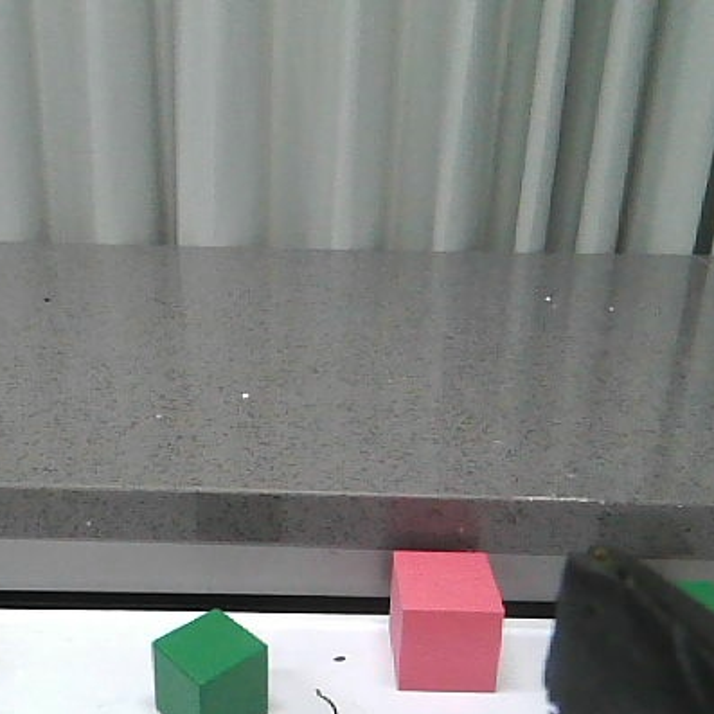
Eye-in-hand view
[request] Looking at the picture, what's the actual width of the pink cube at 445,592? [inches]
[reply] 2.6 inches
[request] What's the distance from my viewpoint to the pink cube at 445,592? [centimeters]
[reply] 52.7 centimeters
